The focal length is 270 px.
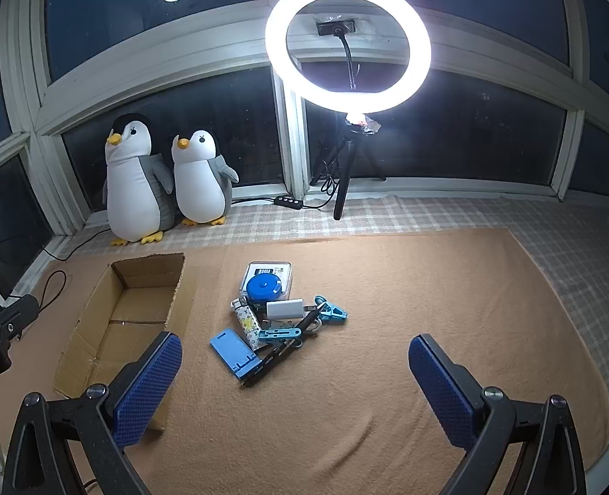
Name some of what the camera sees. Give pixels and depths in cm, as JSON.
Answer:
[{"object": "white charger", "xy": [284, 309], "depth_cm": 33.0}, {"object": "blue round case", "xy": [265, 287], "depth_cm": 36.3}, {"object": "black pen", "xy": [284, 353], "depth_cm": 32.3}, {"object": "empty cardboard box", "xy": [88, 338], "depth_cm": 30.0}, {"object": "patterned lighter", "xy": [249, 325], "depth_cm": 34.1}, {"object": "tripod", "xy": [349, 58], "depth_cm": 36.9}]

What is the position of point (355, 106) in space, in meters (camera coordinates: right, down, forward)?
(0.093, -0.250, 0.430)

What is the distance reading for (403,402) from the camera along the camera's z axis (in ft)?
0.843

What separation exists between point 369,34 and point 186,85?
40.1 cm

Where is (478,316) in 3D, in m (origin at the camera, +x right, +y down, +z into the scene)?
(0.261, 0.100, 0.335)

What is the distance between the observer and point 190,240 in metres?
0.537

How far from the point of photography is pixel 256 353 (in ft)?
1.066

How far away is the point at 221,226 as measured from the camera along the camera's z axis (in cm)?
56.9

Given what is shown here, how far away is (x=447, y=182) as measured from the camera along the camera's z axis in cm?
63.9

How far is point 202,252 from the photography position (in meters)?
0.495

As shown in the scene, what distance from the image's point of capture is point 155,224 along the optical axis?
0.545 metres

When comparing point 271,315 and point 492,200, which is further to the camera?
point 492,200

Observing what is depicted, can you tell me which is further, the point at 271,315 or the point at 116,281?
the point at 116,281

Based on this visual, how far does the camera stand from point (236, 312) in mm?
356

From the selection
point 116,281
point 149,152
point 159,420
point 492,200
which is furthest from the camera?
point 492,200

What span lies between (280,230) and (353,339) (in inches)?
11.04

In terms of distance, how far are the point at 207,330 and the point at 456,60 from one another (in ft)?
2.363

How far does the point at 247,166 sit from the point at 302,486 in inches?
25.04
